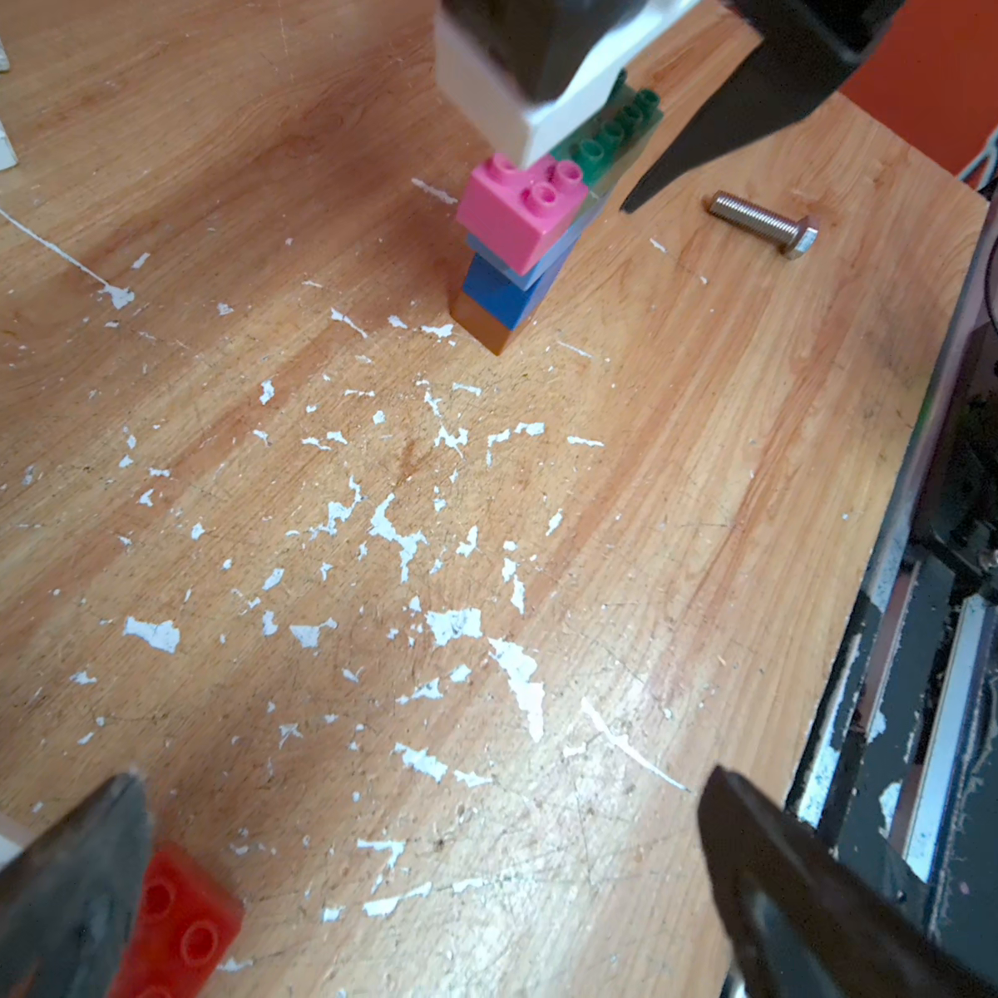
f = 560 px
Query: closest to fingertips? the loose red brick near (180, 924) / the partly built spoon near (512, 252)
Result: The loose red brick
